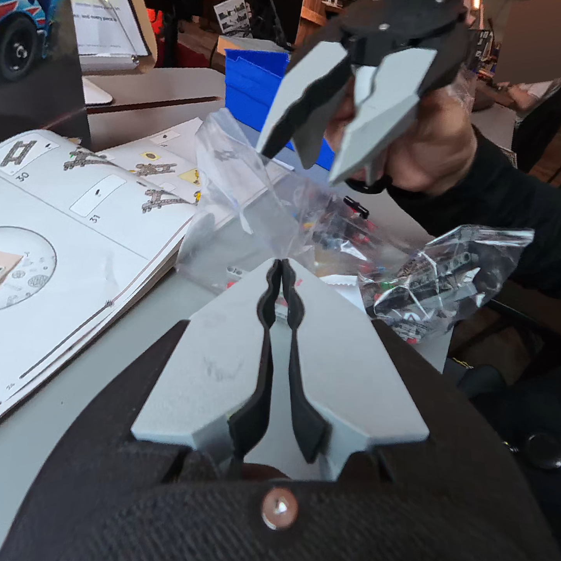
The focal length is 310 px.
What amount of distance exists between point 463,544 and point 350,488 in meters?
0.017

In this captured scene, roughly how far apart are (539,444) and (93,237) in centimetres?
41.2

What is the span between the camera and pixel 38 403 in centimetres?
19.1

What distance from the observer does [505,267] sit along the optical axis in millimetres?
200

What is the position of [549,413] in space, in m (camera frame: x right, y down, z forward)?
(0.239, 0.119, 0.273)

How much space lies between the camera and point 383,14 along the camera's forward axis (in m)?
0.201

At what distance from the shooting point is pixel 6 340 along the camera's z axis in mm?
207

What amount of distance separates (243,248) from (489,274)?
6.28 inches

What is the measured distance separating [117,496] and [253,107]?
2.113 ft

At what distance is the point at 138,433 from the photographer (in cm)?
6.4

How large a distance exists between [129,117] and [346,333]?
0.559 metres

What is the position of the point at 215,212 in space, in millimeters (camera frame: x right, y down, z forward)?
(-31, -32, 150)

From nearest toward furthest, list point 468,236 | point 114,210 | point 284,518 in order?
point 284,518 < point 468,236 < point 114,210

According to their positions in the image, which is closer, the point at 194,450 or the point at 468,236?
the point at 194,450

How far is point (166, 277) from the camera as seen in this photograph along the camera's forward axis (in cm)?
29.1

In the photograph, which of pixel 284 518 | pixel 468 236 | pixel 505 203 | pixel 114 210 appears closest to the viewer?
pixel 284 518

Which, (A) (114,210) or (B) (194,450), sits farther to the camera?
(A) (114,210)

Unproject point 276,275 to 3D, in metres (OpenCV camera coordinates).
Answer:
(-0.002, -0.002, 0.123)

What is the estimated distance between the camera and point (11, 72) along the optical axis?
0.967 ft

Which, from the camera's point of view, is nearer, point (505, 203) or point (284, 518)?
point (284, 518)

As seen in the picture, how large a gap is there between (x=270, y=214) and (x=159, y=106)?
54.8 cm

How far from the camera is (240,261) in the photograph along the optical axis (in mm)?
166

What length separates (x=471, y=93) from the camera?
0.767 m
